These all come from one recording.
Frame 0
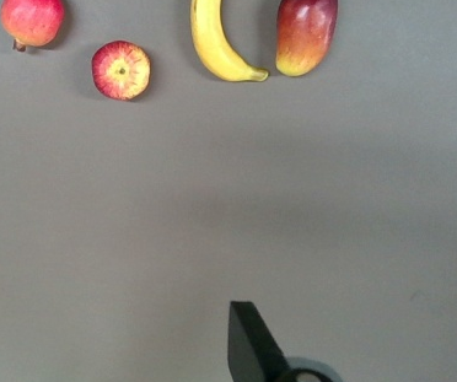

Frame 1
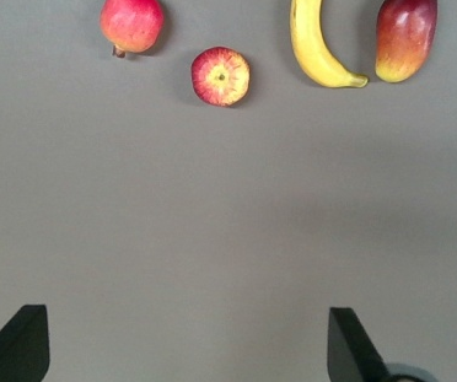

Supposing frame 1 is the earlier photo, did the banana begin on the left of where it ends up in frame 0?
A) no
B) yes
A

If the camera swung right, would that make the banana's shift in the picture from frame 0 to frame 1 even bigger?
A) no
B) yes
A

